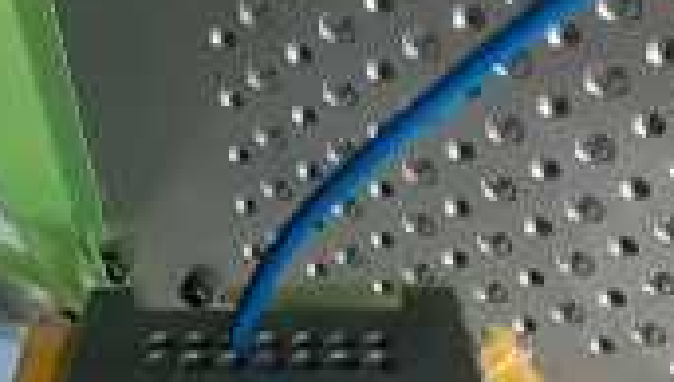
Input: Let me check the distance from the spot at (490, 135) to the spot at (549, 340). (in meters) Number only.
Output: 0.075
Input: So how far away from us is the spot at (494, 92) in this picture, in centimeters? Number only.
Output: 27.2
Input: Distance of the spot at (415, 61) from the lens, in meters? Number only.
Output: 0.273
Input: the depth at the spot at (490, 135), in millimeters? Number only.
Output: 282
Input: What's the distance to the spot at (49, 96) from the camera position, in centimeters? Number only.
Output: 33.2
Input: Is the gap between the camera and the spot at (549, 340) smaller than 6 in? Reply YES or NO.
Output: NO
